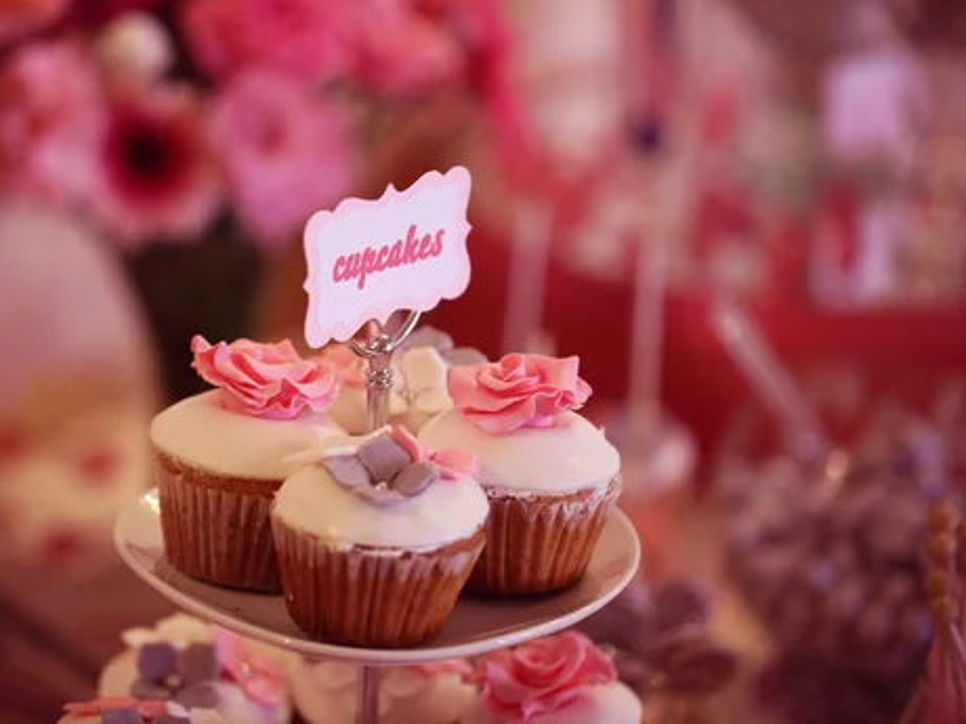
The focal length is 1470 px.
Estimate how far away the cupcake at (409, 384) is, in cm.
72.4
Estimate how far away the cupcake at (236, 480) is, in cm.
66.2
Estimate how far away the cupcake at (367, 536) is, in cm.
60.9
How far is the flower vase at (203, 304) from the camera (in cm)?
131.9
